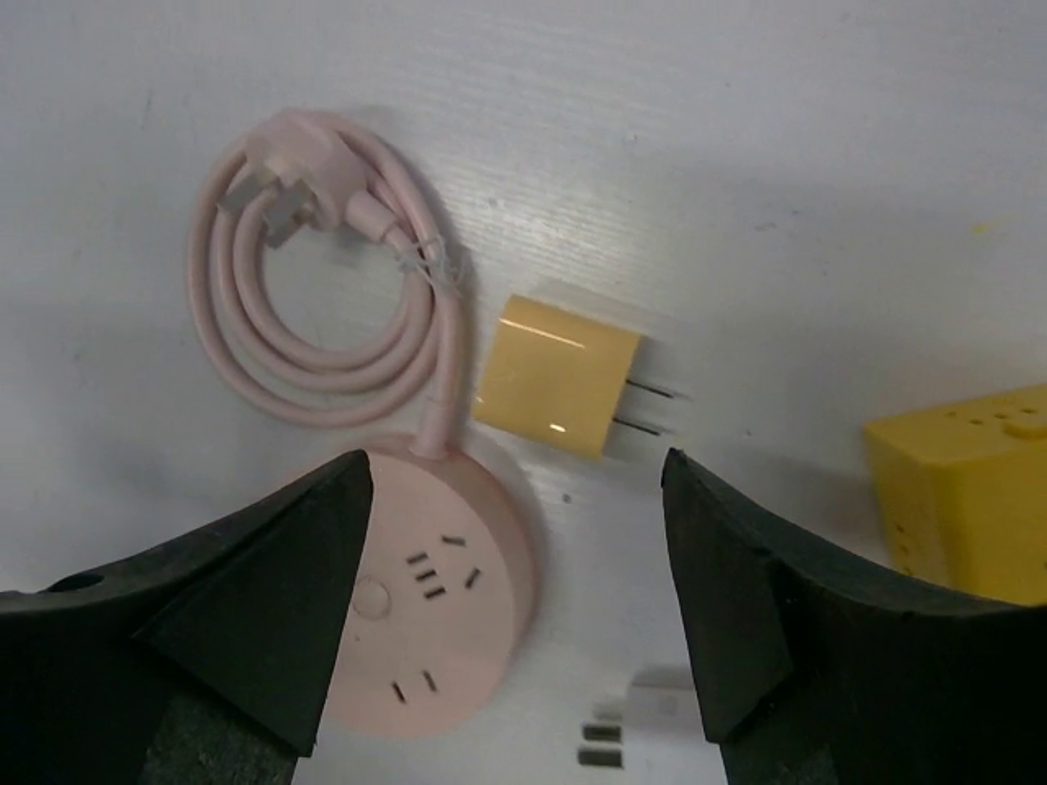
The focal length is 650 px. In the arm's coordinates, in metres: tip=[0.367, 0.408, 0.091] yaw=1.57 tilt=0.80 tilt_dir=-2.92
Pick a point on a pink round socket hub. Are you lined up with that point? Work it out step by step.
Pink round socket hub: at (442, 605)
Going straight down, the gripper lands at: (554, 435)
Offset right in the picture ≈ -0.036 m
Offset up in the picture ≈ -0.057 m
Picture right, in the arm's axes = (cos(yaw), sin(yaw)) = (cos(1.57), sin(1.57)) = (0.001, 1.000)
Picture up, in the arm's axes = (-sin(yaw), cos(yaw)) = (-1.000, 0.001)
Move = offset right * picture right + offset up * picture up = -0.036 * (0.001, 1.000) + (-0.057) * (-1.000, 0.001) = (0.057, -0.036) m
Target = tip + move = (0.367, 0.408) + (0.057, -0.036) = (0.424, 0.372) m
Distance to move = sqrt(0.057^2 + (-0.036)^2) = 0.067 m
Lined up (within 0.02 m)? 0.067 >= 0.02, so no
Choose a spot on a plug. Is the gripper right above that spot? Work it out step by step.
Plug: at (300, 159)
Going straight down, the gripper lands at: (554, 435)
Offset right in the picture ≈ -0.074 m
Offset up in the picture ≈ 0.082 m
Picture right, in the arm's axes = (cos(yaw), sin(yaw)) = (cos(1.57), sin(1.57)) = (0.001, 1.000)
Picture up, in the arm's axes = (-sin(yaw), cos(yaw)) = (-1.000, 0.001)
Move = offset right * picture right + offset up * picture up = -0.074 * (0.001, 1.000) + 0.082 * (-1.000, 0.001) = (-0.082, -0.074) m
Target = tip + move = (0.367, 0.408) + (-0.082, -0.074) = (0.285, 0.334) m
Distance to move = sqrt((-0.082)^2 + (-0.074)^2) = 0.110 m
Lined up (within 0.02 m)? 0.110 >= 0.02, so no
